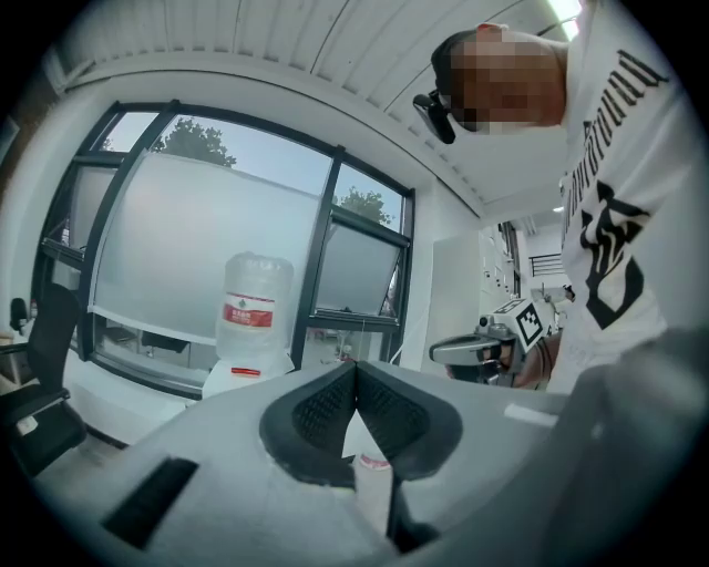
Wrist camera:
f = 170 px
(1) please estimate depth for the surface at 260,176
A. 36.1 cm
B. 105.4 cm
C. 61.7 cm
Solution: B. 105.4 cm
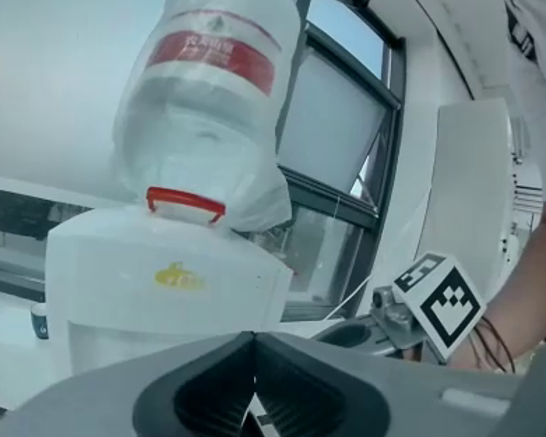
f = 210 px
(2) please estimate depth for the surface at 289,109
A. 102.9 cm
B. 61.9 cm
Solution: A. 102.9 cm
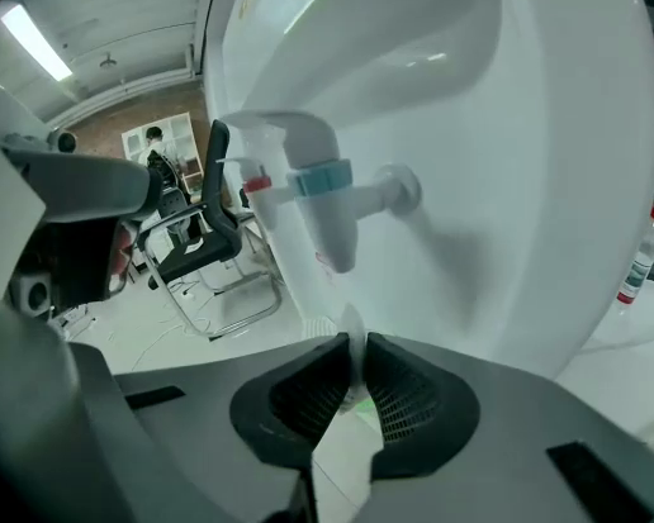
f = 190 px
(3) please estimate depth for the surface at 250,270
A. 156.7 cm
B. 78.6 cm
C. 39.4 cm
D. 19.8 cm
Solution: A. 156.7 cm
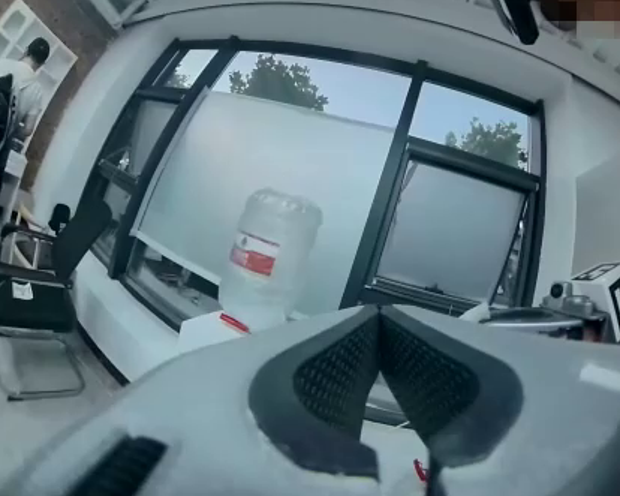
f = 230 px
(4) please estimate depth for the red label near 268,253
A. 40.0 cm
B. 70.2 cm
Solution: B. 70.2 cm
